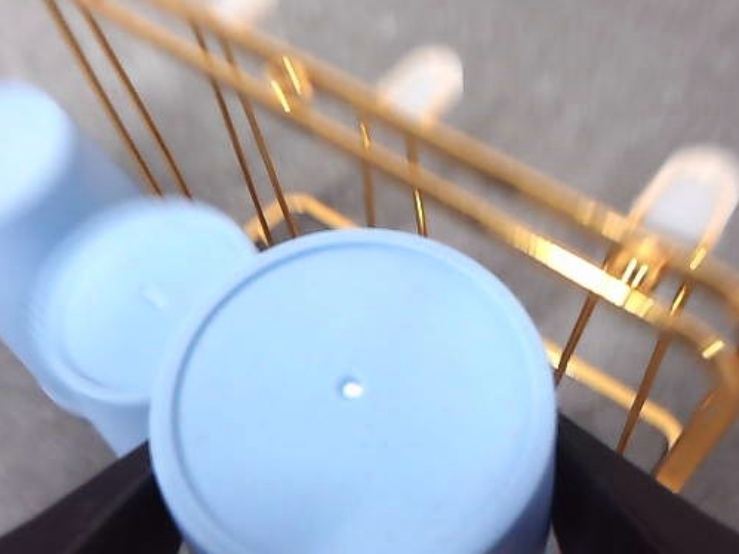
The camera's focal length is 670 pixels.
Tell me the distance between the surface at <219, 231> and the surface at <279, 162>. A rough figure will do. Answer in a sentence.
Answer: From the surface at <219, 231> to the surface at <279, 162> it is 23 centimetres.
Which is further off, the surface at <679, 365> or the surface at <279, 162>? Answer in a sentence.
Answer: Out of the surface at <679, 365> and the surface at <279, 162>, the one further from the camera is the surface at <279, 162>.
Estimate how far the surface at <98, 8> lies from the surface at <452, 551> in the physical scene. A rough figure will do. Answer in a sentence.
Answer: The vector from the surface at <452, 551> to the surface at <98, 8> has a length of 18 centimetres.
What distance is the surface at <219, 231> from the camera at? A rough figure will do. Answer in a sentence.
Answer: The distance between the camera and the surface at <219, 231> comes out to 17 centimetres.
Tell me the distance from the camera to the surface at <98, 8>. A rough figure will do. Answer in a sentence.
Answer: From the viewpoint of this photo, the surface at <98, 8> is 19 centimetres away.
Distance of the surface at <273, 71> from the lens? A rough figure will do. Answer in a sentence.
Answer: The surface at <273, 71> is at a depth of 16 centimetres.
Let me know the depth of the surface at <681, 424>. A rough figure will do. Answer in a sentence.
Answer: The depth of the surface at <681, 424> is 27 centimetres.
